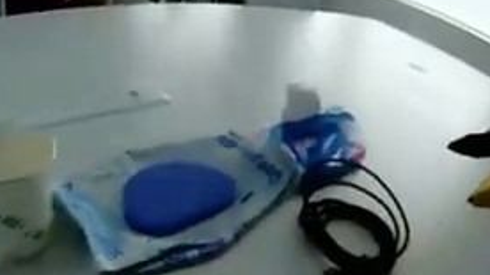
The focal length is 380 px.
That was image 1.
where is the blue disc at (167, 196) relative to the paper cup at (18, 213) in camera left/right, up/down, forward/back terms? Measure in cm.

right: 9.8, up: 0.6 and forward: 8.2

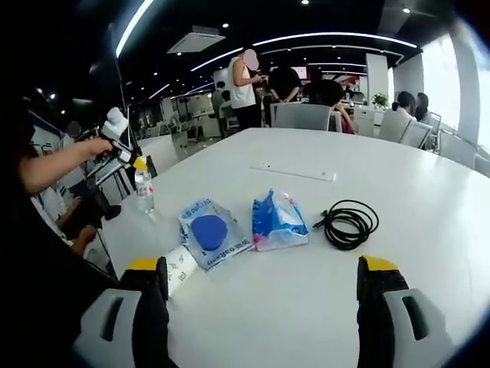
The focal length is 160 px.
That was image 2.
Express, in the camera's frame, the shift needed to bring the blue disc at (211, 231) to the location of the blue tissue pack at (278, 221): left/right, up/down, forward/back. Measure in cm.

right: 14.6, up: 4.0 and back: 5.8

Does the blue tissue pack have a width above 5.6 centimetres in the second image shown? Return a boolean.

true

